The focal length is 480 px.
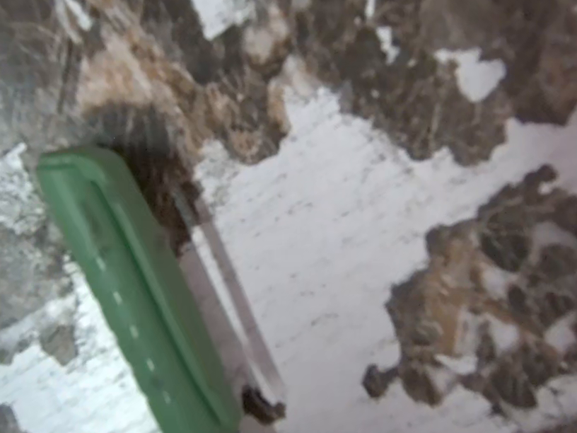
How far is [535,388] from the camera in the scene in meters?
0.094

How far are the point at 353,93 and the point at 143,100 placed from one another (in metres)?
0.039

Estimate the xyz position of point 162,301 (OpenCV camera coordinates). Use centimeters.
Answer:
(-2.0, 1.3, 7.6)

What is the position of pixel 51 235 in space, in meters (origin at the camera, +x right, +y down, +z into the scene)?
(-0.046, 0.004, 0.090)

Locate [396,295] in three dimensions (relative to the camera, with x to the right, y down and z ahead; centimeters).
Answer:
(2.0, 1.4, 9.2)

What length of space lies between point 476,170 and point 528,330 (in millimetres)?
30

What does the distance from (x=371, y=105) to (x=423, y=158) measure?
13mm

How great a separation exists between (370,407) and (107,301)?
0.054 metres

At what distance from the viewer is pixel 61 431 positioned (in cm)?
9.6

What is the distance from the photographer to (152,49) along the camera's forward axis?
0.086 meters

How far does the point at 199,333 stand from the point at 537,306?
0.063 metres

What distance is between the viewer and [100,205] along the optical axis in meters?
0.073

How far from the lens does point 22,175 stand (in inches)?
3.51

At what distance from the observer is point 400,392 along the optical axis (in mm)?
94

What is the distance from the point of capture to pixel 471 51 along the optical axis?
0.284ft

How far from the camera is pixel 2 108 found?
0.287 ft

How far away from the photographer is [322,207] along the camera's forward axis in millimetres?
90
